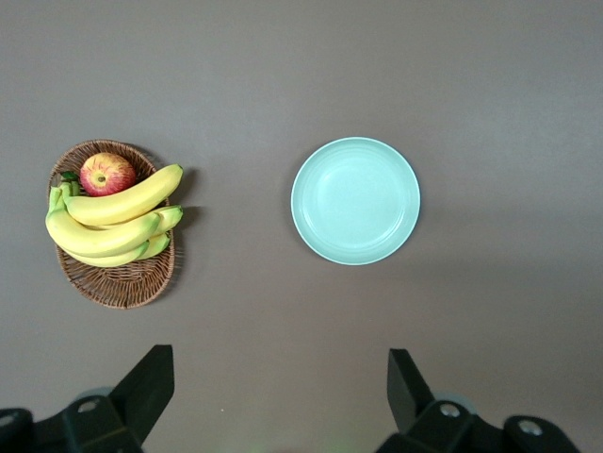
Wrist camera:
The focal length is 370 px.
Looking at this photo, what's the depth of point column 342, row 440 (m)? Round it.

approx. 0.67 m

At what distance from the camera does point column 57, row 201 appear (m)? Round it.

approx. 0.54 m

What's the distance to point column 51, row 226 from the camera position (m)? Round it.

approx. 0.53 m

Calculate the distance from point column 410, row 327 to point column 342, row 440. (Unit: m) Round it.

approx. 0.25 m

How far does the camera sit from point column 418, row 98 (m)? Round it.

approx. 0.56 m

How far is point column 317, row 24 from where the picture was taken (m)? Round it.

approx. 0.55 m

